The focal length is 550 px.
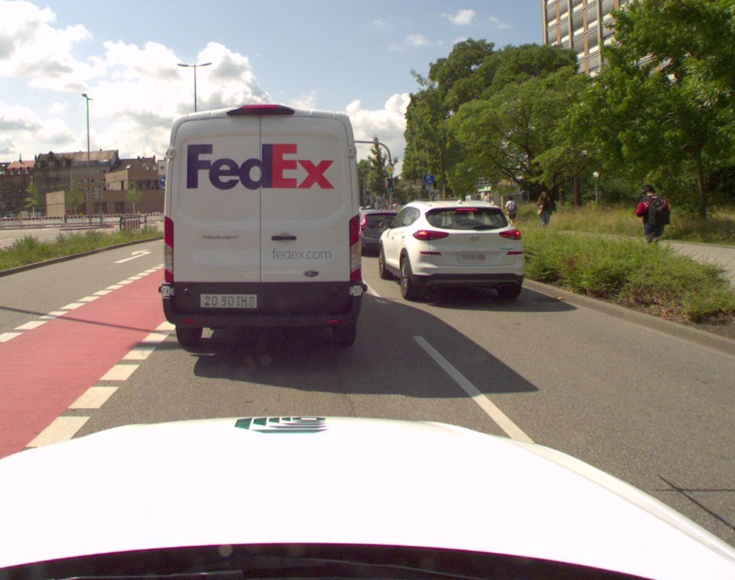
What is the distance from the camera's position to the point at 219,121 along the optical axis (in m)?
5.10

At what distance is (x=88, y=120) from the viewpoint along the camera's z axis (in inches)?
1871

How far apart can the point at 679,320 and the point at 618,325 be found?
2.21ft

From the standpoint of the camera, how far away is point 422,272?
29.4 feet

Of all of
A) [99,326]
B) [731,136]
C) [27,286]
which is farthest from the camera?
[731,136]

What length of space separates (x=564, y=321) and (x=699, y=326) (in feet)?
4.66

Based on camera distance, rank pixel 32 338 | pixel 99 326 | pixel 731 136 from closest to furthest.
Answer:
pixel 32 338
pixel 99 326
pixel 731 136

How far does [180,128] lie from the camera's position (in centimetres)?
514

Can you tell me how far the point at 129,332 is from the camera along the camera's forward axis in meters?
6.68

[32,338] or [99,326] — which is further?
[99,326]

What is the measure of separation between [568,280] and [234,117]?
22.4 ft

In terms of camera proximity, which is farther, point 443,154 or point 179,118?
point 443,154

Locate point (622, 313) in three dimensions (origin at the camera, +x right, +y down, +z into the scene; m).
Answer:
(3.35, 0.24, 8.41)

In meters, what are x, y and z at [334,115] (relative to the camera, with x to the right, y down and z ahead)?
(-0.35, -1.71, 5.33)

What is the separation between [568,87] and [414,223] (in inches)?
1055

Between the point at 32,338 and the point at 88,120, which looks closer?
the point at 32,338

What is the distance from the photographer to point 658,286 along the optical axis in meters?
8.74

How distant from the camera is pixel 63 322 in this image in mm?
7100

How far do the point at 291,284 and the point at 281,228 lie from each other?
54 centimetres

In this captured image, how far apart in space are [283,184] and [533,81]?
102 feet

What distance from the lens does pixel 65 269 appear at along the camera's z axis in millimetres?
13036

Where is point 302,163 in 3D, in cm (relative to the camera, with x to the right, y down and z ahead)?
(-66, -121, 526)

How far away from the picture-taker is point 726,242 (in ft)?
53.4
